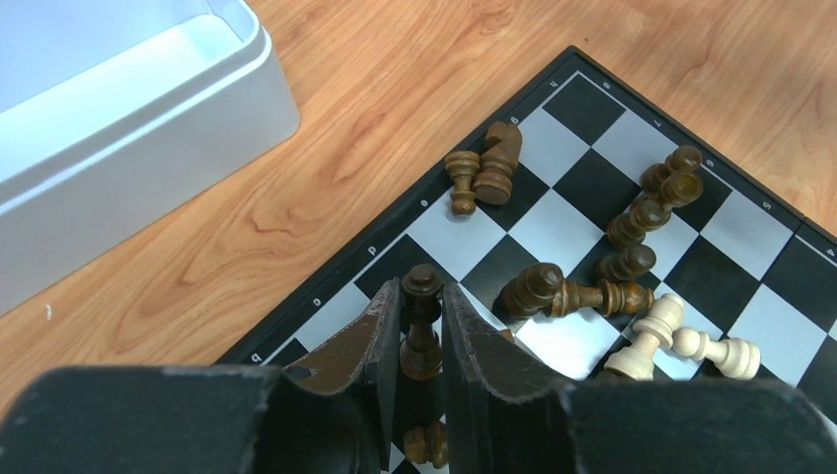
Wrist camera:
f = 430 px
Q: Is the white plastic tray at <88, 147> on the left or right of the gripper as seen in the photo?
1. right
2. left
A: 2
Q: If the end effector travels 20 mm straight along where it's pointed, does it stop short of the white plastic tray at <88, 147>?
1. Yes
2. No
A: 1
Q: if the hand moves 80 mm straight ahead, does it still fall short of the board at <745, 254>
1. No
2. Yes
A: 1
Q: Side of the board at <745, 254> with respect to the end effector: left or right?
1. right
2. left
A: 1
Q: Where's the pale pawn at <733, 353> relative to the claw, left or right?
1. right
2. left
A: 1
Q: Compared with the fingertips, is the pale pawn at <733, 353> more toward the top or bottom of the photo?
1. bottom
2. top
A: 1
